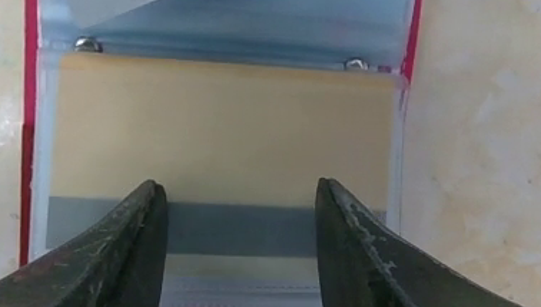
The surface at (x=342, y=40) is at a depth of 6.3 in.
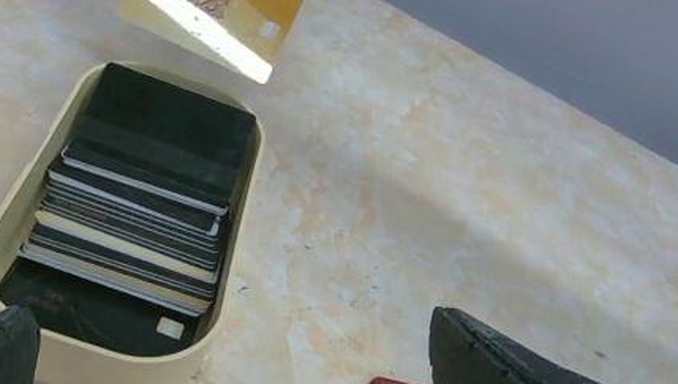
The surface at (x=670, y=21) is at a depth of 25.9 in.
